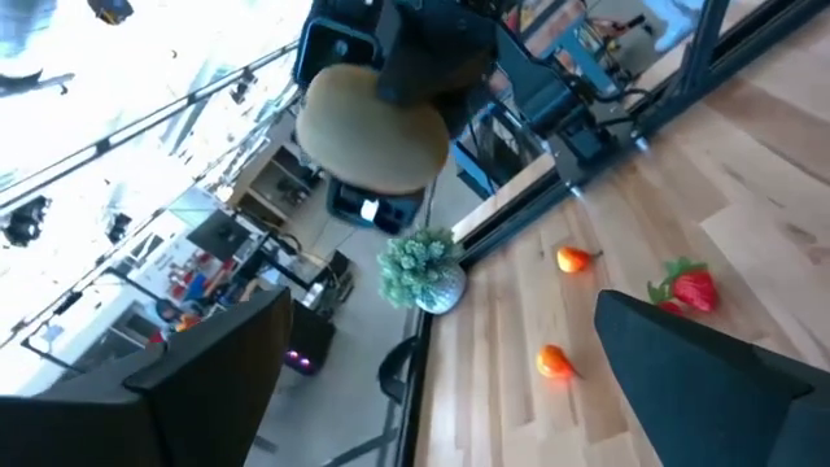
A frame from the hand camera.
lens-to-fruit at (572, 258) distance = 509 millimeters
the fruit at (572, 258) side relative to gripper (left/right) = Right
